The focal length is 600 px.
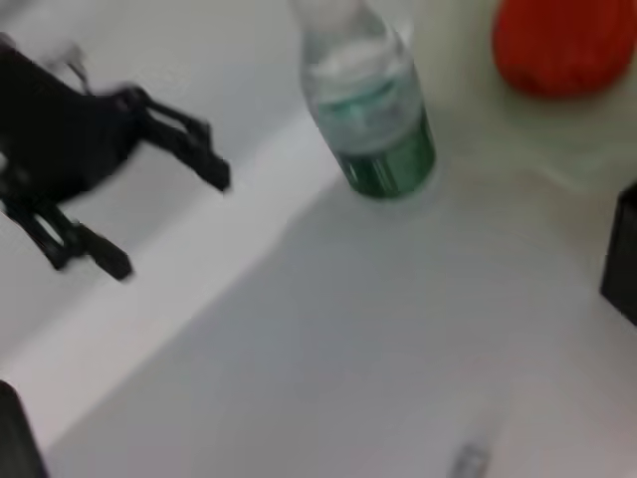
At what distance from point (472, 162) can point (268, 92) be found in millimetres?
182

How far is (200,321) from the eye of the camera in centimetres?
39.9

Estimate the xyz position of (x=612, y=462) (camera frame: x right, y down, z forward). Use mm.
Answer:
(137, 106, 291)

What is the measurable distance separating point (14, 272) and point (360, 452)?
0.31m

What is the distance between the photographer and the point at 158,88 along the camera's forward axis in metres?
0.53

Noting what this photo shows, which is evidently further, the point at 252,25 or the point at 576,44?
the point at 252,25

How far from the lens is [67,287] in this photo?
449 millimetres

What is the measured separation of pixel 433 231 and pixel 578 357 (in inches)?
4.34

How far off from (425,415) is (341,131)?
0.16 m

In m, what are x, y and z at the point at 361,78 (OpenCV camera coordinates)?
(0.017, -0.077, 0.287)

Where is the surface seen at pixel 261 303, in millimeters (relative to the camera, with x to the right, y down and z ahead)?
(-42, 41, 391)

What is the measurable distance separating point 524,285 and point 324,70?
166 millimetres

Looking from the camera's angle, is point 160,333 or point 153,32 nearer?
point 160,333

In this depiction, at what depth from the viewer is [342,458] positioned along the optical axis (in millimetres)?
330

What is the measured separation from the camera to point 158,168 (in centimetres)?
48.0

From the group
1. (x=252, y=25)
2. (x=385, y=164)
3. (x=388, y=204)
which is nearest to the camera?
(x=385, y=164)

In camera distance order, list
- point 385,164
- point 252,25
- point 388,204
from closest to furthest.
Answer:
point 385,164 < point 388,204 < point 252,25

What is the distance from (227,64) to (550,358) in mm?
352

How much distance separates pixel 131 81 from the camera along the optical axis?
54.4 centimetres

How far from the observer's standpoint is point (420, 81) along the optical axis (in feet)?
1.41

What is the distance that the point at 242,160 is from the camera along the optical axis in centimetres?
45.6

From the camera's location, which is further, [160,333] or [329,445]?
[160,333]

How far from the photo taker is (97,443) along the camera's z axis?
1.246 ft
